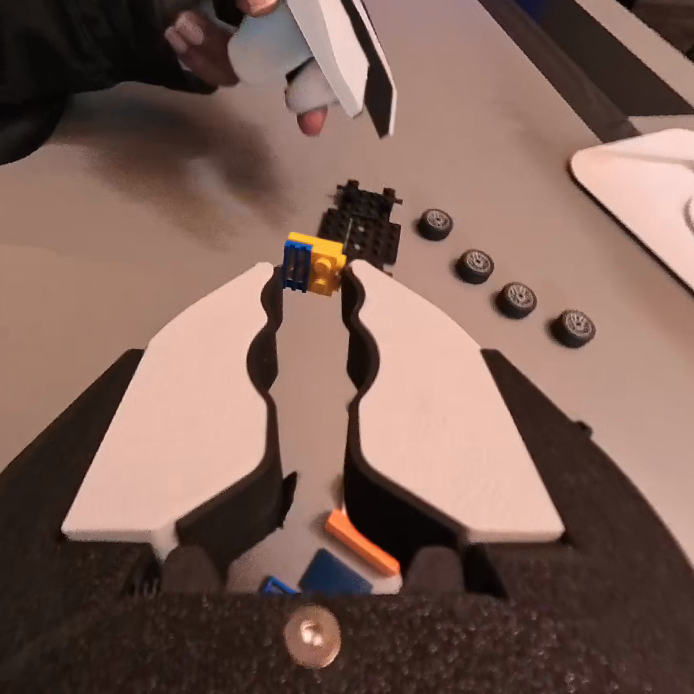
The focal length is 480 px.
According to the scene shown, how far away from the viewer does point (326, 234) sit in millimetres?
285

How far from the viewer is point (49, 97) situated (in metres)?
0.28

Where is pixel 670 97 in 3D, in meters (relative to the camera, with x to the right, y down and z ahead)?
(0.310, -0.245, 0.464)

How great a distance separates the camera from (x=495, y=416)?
0.08 m

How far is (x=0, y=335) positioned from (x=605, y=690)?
25.6 cm

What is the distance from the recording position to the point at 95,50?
0.24m

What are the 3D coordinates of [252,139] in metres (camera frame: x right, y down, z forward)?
(-0.069, -0.150, 0.323)

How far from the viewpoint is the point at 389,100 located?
0.720 feet

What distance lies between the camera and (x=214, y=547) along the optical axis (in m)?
0.07

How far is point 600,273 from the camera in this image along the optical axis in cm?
31.8

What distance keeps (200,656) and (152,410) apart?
0.132 feet

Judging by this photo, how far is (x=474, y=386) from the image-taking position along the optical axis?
0.293 feet

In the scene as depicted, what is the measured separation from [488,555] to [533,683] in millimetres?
15

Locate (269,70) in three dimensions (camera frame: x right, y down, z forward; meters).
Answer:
(-0.036, -0.128, 0.205)

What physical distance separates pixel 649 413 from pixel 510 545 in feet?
0.80

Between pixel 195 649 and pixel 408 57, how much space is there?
483 mm

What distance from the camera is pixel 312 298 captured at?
0.864 feet
